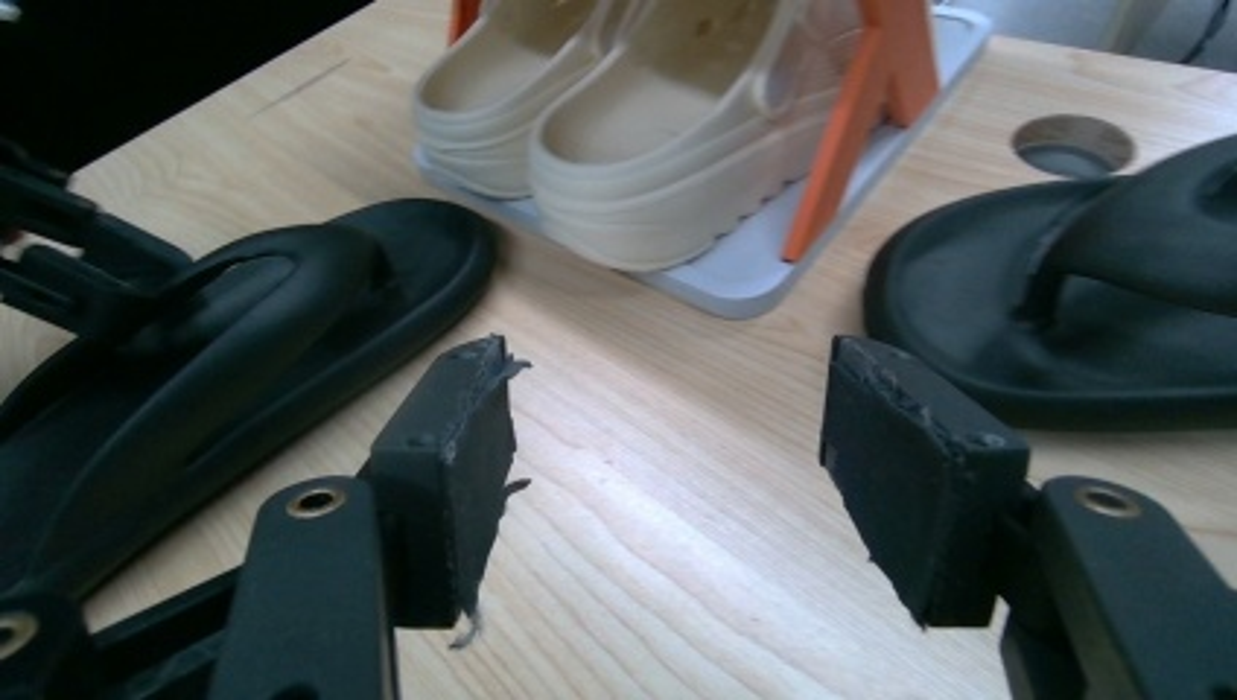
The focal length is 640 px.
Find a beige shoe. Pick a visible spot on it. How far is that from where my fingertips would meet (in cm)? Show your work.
Where the fingertips would meet: at (666, 398), depth ≈ 11.2 cm
Beige shoe: at (652, 188), depth ≈ 24.5 cm
Ahead = object depth - fingertip depth = 24.5 - 11.2 = 13.3 cm
Right of the fingertips ≈ 0.5 cm
Down from the fingertips ≈ -7.1 cm
Total distance = sqrt(ahead^2 + right^2 + down^2) = sqrt(13.3^2 + 0.5^2 + (-7.1)^2) = 15.1 cm
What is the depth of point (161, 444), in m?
0.224
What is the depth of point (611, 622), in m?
0.200
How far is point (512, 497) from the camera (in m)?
0.234
